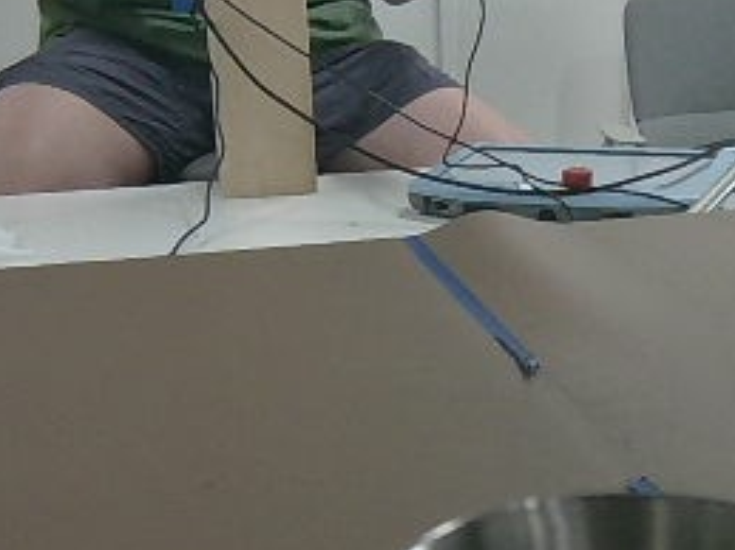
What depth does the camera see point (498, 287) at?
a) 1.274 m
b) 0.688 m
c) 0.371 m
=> b
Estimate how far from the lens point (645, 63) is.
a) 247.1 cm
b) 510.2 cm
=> a
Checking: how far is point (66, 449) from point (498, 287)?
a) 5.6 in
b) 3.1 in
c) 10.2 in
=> c
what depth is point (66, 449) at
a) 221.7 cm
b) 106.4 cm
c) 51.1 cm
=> c
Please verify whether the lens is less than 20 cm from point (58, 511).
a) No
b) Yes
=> a
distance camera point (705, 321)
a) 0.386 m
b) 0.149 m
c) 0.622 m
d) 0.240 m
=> c
